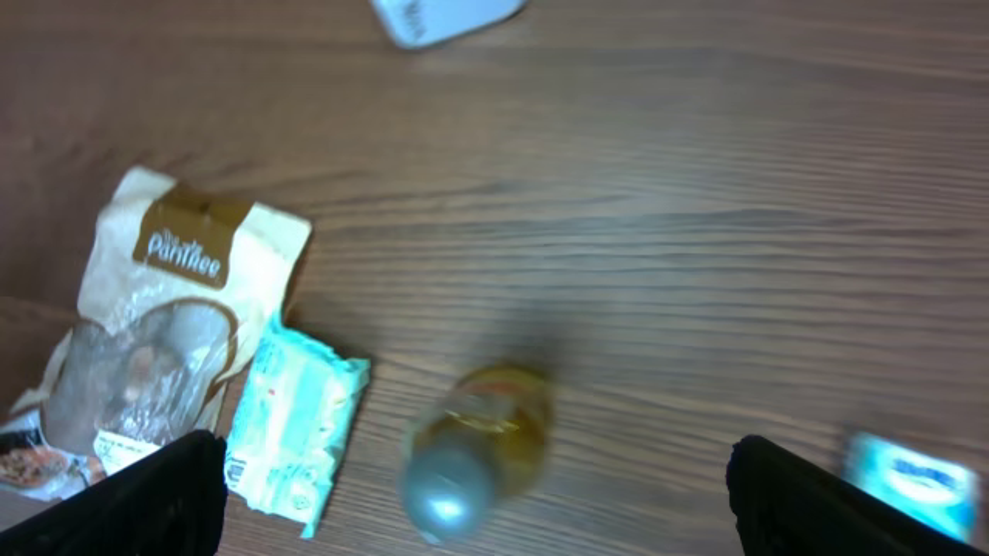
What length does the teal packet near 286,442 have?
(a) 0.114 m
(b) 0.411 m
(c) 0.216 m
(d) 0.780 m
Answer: a
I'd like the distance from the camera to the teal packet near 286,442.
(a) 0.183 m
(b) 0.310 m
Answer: b
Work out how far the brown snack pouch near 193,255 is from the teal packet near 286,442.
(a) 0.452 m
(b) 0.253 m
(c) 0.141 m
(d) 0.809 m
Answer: c
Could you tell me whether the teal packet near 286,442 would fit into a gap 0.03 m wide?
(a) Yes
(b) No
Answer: b
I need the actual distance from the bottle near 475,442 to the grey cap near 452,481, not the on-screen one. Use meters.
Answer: 0.016 m.
